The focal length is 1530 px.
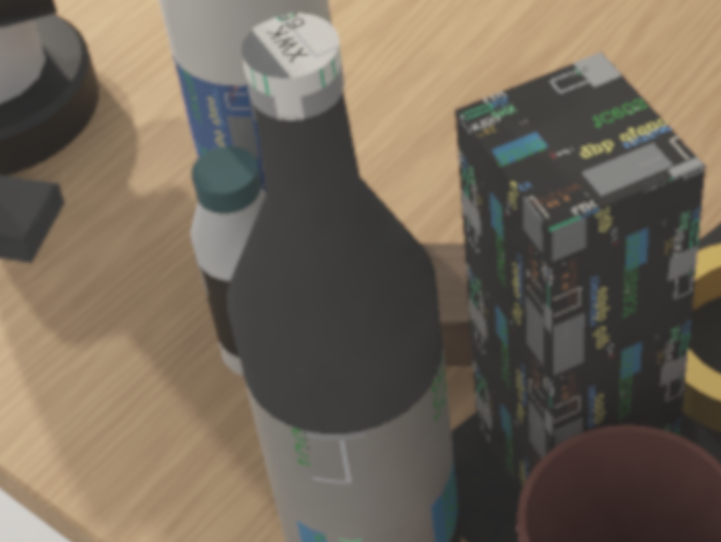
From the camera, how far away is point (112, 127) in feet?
2.936

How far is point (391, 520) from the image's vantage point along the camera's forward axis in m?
0.599

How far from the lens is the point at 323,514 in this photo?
0.596 metres

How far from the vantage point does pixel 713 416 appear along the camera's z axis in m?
0.709

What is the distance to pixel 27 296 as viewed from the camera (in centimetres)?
81.3

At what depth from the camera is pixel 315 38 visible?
46.5 cm
